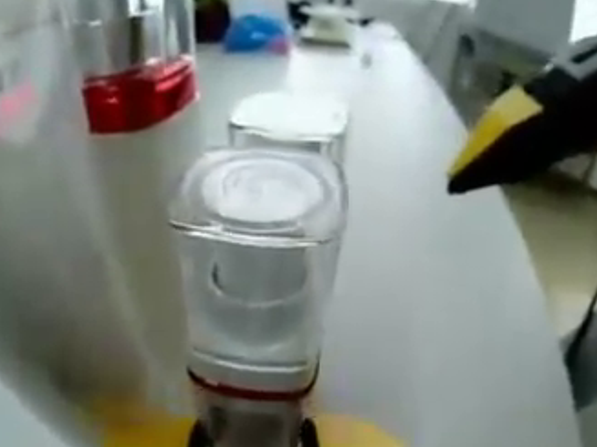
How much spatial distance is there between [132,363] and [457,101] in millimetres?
2168

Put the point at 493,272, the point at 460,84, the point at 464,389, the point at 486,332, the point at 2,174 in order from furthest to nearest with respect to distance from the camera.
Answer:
the point at 460,84
the point at 493,272
the point at 486,332
the point at 464,389
the point at 2,174

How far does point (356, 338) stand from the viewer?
18.8cm

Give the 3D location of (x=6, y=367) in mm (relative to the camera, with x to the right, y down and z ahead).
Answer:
(-54, 27, 54)

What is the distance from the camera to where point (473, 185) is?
0.433ft

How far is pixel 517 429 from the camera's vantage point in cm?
14.7

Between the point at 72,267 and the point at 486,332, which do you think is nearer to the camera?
the point at 72,267

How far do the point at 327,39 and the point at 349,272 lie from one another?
778 mm

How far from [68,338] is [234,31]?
2.547ft

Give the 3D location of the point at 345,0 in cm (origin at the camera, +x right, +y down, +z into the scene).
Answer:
(20.0, -81.7, 125.8)

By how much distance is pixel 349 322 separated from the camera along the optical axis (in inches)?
7.75

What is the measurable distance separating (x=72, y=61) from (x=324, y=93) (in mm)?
482

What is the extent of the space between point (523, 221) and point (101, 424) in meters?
1.933

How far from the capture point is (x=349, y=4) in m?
1.262

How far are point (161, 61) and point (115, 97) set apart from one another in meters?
0.018

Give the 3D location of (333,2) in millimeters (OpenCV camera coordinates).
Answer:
(149, -789, 1230)

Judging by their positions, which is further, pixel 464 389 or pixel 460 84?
pixel 460 84

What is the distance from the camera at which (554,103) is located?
113mm

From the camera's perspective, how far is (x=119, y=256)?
0.084 meters

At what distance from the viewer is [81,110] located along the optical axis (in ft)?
0.221

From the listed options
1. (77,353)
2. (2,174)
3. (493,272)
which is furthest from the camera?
(493,272)

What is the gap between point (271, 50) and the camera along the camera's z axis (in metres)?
0.731
